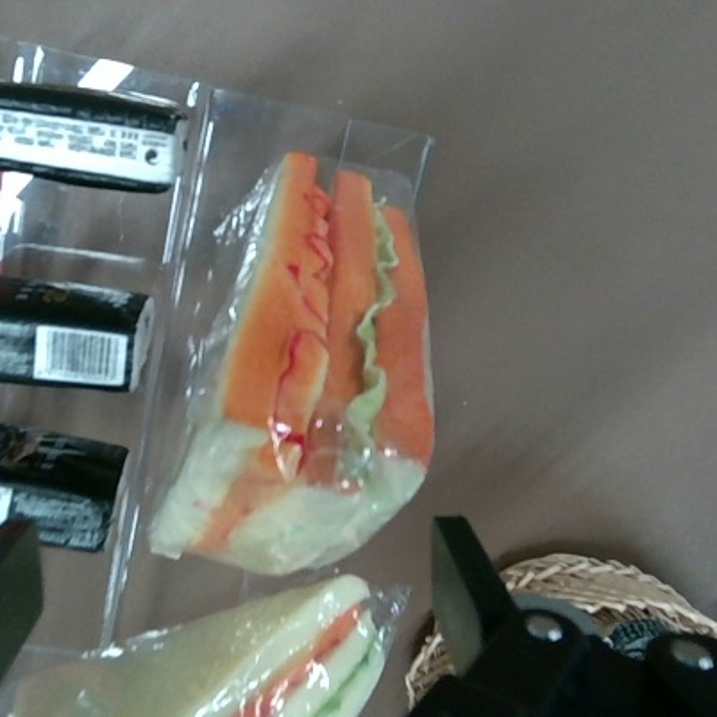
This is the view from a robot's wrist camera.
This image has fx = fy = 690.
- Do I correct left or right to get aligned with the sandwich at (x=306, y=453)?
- With respect to the fingers, the sandwich at (x=306, y=453) is located on the right.
